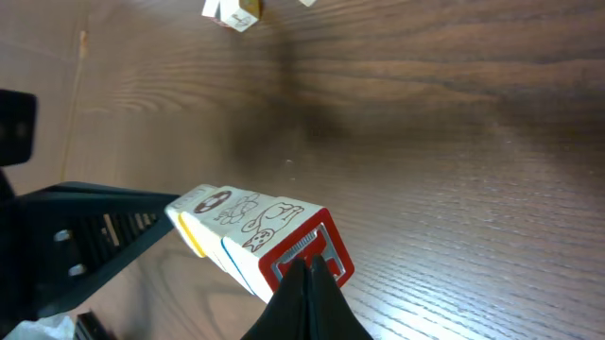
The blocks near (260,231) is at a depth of 111 mm.
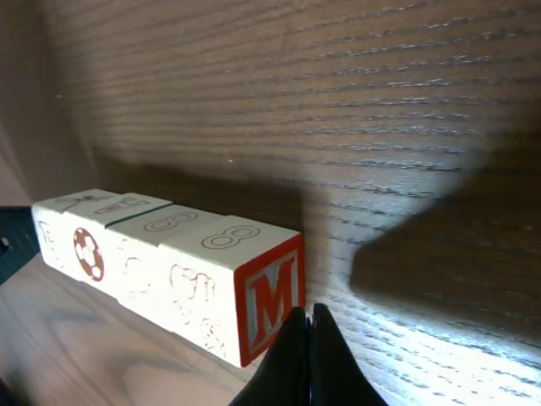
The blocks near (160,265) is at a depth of 107 mm.
